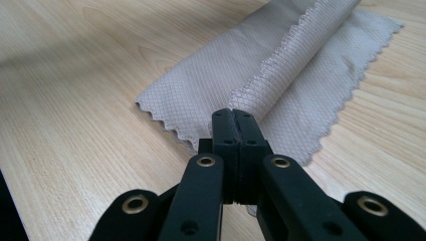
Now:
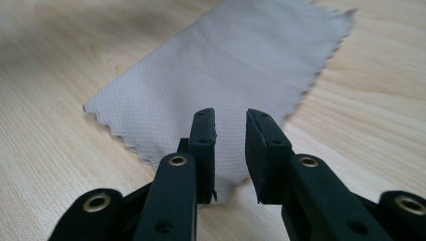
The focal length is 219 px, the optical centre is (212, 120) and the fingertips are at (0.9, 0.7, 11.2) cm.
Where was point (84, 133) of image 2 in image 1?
[138, 133]
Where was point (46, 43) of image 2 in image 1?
[95, 43]
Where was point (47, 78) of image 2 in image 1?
[99, 78]
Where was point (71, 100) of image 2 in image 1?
[123, 100]
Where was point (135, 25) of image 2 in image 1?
[181, 28]
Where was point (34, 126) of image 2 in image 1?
[89, 124]
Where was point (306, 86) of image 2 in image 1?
[350, 89]
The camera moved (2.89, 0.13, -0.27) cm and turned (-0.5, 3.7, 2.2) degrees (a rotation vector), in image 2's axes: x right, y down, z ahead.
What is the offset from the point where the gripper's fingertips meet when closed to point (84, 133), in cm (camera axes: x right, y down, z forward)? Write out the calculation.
Match in image 1: (138, 133)
Lens distortion: small
Without the rotation = (138, 133) rotated by (0.5, -3.7, -2.2) degrees = (122, 135)
Parallax in x = 122 - 84 = 38 px
Pixels from centre = 122 - 212 = -90 px
Depth = (focal length * move right - pixels from centre * move ahead) / parallax = (219 * 2.89 - (-90) * (-0.27)) / 38 = (632.91 - 24.3) / 38 = 608.61 / 38 = 16.0 cm
Right of the camera = (x - centre x) * depth / focal length = (84 - 212) * 16.0 / 219 = -9.4 cm
Down from the camera = (y - centre y) * depth / focal length = (133 - 120) * 16.0 / 219 = 0.9 cm
Offset = (right, down, depth) - fingertips = (-9.4, 0.9, 16.0) - (0.9, 0.7, 11.2) = (-10.3, 0.2, 4.8) cm
Between the fingers? no
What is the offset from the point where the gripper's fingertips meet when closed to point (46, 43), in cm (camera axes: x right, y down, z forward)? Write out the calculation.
Match in image 1: (95, 43)
Lens distortion: small
Without the rotation = (95, 43) rotated by (0.5, -3.7, -2.2) degrees = (73, 43)
Parallax in x = 73 - 46 = 27 px
Pixels from centre = 73 - 212 = -139 px
Depth = (focal length * move right - pixels from centre * move ahead) / parallax = (219 * 2.89 - (-139) * (-0.27)) / 27 = (632.91 - 37.53) / 27 = 595.38 / 27 = 22.1 cm
Right of the camera: about -16.9 cm
Down from the camera: about -7.8 cm
Offset = (right, down, depth) - fingertips = (-16.9, -7.8, 22.1) - (0.9, 0.7, 11.2) = (-17.8, -8.5, 10.9) cm
Between the fingers? no
